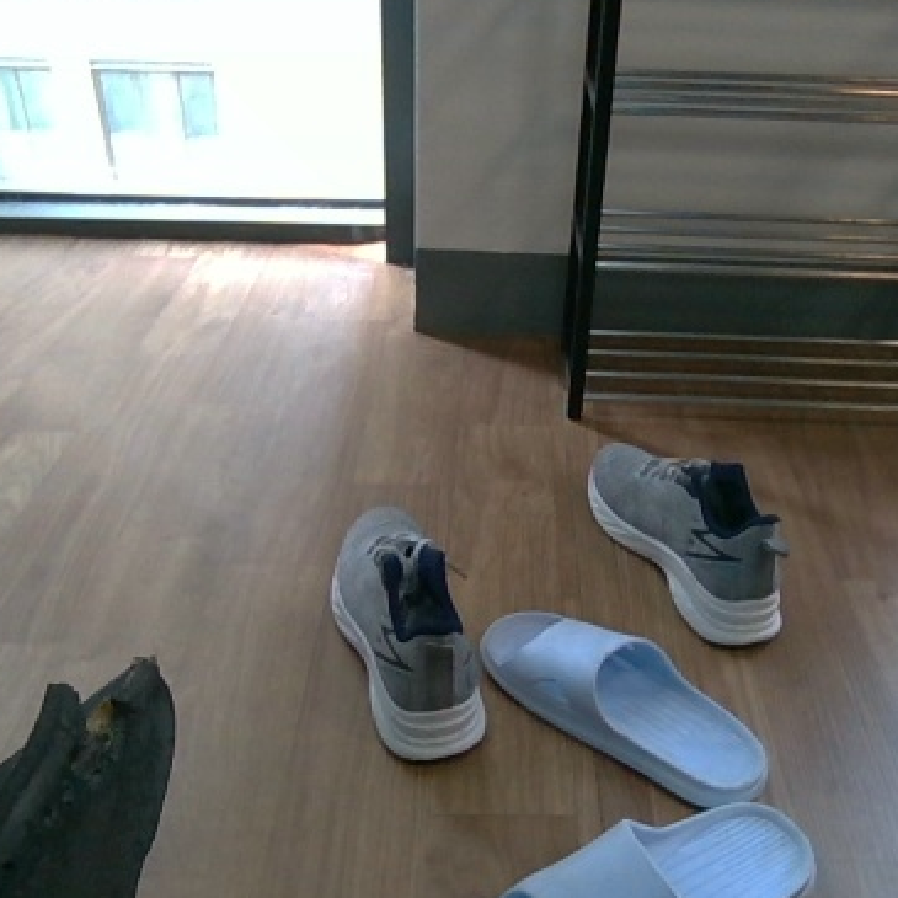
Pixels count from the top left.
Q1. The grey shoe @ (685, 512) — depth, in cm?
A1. 85.7

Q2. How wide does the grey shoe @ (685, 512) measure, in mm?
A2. 102

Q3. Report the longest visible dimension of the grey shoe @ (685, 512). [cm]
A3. 21.7

